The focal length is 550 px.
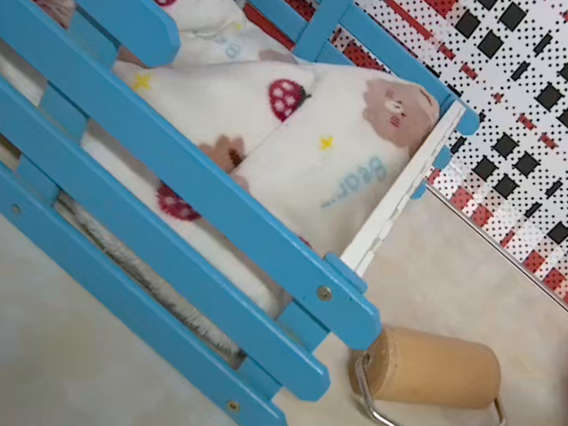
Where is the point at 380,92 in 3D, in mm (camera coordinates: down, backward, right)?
(-82, -389, 73)

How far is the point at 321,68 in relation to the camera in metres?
0.384

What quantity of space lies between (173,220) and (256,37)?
24.6cm

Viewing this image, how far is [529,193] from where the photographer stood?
1.876ft

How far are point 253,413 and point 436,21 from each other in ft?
1.390

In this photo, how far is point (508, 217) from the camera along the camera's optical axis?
59.3cm

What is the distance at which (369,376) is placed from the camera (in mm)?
317

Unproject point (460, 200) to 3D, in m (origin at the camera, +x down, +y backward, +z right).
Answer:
(-0.013, -0.610, 0.208)

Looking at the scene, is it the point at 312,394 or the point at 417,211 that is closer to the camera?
the point at 312,394

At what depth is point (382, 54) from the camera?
18.45 inches

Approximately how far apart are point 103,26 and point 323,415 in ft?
0.683

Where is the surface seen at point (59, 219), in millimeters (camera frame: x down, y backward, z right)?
(2, -278, -99)

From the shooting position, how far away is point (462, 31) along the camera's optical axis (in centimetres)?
53.4

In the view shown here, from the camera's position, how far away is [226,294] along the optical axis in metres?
0.247

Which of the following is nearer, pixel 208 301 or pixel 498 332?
pixel 208 301

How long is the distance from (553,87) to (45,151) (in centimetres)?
46.3

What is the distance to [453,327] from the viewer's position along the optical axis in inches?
16.26

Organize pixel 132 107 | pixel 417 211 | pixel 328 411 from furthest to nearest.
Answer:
pixel 417 211, pixel 328 411, pixel 132 107

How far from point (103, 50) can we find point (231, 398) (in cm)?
15.4

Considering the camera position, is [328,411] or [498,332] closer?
[328,411]

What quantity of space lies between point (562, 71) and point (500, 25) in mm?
76

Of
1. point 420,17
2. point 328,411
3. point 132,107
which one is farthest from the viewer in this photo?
point 420,17

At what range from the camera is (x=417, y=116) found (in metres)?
0.381
